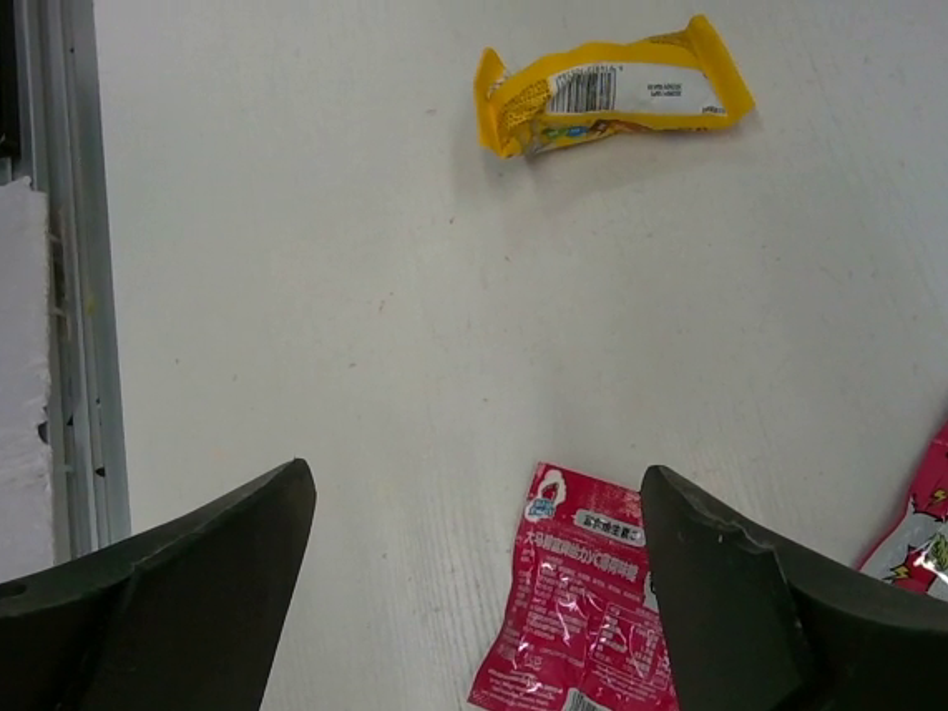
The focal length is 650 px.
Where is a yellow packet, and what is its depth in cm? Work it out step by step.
Location: (674, 82)
Opposite edges: (475, 104), (737, 68)
Apparent size = √((737 - 475)² + (104 - 68)²) = 264 px
Real size ≈ 12.1 cm
Depth = focal length · real size / apparent size = 650 · 12.1 / 264 = 29.8 cm
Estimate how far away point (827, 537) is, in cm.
26.7
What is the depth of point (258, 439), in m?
0.330
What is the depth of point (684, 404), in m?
0.290
